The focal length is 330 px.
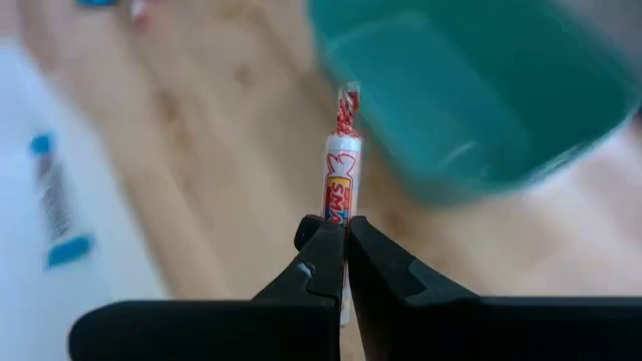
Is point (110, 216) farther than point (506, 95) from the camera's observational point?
No

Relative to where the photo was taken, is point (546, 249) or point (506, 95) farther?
point (506, 95)

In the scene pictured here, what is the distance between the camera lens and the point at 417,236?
0.774 ft

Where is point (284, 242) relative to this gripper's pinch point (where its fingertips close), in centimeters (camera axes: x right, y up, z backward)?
(-3.5, -2.7, -12.0)

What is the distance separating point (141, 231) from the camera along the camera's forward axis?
8.93 inches

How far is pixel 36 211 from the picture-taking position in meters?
0.222

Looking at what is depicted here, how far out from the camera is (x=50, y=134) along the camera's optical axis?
0.232m

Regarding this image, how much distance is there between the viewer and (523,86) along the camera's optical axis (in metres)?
0.254

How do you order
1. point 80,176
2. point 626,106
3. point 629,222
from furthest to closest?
point 629,222 > point 80,176 > point 626,106

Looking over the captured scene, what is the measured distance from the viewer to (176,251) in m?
0.224

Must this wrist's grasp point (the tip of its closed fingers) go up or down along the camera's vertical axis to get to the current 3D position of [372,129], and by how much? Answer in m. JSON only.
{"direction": "up", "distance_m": 0.053}

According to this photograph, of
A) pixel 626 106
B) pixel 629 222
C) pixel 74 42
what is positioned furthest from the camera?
pixel 74 42

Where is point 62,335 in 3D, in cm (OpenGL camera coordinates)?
(-15.5, -9.6, -19.5)

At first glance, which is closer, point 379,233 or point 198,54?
point 379,233

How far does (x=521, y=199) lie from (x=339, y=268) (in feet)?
0.769

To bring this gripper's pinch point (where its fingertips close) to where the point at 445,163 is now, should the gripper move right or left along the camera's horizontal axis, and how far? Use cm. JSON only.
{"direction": "right", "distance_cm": 8.8}

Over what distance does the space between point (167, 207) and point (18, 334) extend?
10.9 cm

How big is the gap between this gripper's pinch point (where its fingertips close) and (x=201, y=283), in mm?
149

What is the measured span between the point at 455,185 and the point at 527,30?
0.147 meters

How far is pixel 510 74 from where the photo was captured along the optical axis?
0.260 meters

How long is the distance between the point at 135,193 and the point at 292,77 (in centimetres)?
15.4

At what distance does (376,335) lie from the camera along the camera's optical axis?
0.074m

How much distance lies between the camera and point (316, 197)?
0.799 ft

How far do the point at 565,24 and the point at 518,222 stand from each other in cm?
13.9

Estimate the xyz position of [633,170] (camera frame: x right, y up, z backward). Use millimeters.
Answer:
(253, 5, -260)

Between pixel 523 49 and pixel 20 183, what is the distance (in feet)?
1.240

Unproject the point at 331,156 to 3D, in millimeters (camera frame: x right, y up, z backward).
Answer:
(4, 6, -103)
